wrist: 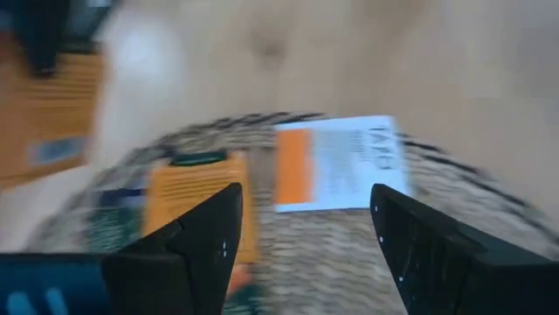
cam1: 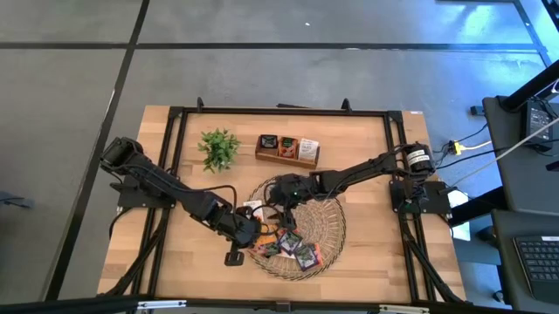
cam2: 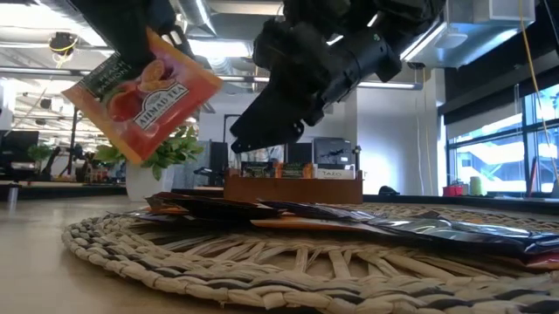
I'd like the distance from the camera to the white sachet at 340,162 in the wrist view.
0.187 metres.

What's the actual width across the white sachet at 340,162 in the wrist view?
0.083 metres.

